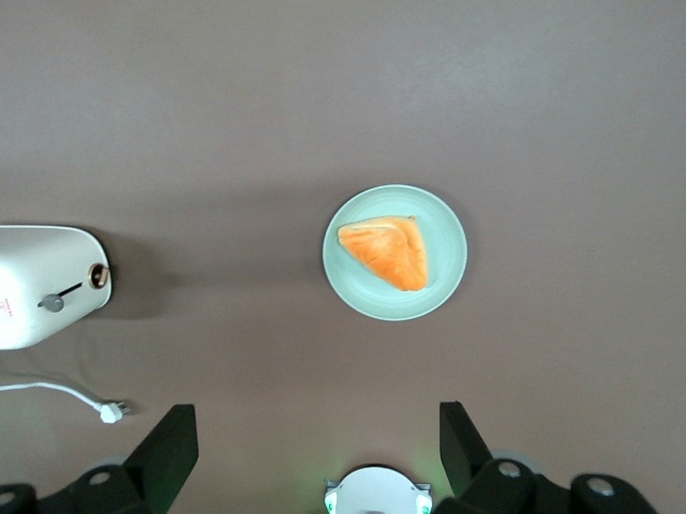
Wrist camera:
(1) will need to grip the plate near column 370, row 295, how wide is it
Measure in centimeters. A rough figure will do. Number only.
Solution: 20
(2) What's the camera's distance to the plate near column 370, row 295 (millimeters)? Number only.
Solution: 615
